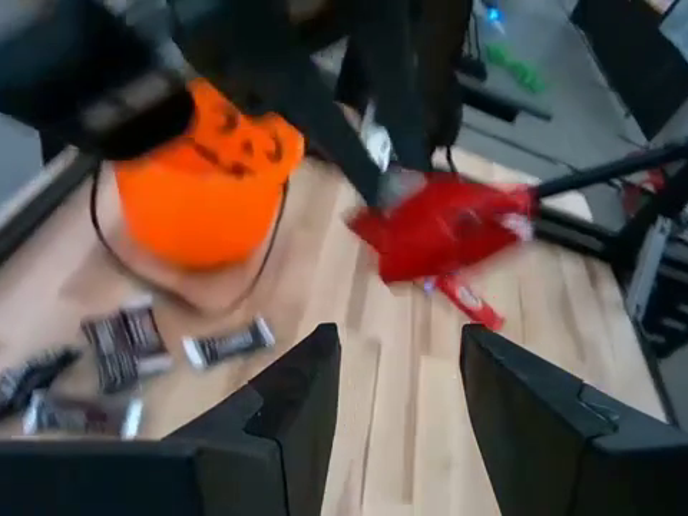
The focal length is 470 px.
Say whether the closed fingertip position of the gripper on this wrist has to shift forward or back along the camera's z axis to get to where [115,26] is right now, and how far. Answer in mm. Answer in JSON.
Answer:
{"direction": "forward", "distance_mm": 26}

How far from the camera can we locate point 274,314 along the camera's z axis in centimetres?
47.6

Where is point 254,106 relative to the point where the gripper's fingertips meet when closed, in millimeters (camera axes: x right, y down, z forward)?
(-43, -70, 47)

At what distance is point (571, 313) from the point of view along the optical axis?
618 millimetres

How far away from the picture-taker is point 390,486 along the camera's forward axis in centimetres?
39.1

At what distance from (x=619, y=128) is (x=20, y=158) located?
4.02 metres

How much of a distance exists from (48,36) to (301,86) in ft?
0.23

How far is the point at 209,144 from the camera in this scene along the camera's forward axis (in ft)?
1.76

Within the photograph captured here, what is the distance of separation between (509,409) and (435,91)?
0.52 metres

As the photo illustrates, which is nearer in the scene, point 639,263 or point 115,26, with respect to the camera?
point 115,26

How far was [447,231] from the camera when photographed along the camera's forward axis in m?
0.10

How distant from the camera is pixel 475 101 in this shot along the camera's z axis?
92.8 centimetres

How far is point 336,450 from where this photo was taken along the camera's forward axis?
0.40m

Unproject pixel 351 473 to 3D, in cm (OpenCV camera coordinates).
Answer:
(0.7, 18.2, 38.9)

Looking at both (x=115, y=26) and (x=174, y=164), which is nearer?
(x=115, y=26)

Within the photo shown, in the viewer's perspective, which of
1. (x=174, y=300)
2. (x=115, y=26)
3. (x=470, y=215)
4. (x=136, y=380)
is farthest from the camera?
(x=174, y=300)

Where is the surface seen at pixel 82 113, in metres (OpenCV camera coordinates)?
(-0.080, -0.044, 0.144)

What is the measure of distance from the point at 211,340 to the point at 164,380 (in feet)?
0.18

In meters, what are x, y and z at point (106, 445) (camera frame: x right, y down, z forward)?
(-0.018, 0.015, 0.036)

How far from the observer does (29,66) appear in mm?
131

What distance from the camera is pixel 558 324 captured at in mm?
594

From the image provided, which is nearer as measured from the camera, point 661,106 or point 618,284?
point 618,284

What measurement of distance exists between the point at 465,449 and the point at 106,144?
40.4cm

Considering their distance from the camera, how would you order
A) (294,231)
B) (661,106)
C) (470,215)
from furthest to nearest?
(661,106) → (294,231) → (470,215)

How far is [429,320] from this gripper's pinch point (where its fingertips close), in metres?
0.44

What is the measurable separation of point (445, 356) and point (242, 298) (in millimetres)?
225

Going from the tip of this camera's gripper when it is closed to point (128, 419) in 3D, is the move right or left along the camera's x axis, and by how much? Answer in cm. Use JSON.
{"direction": "left", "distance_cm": 18.0}
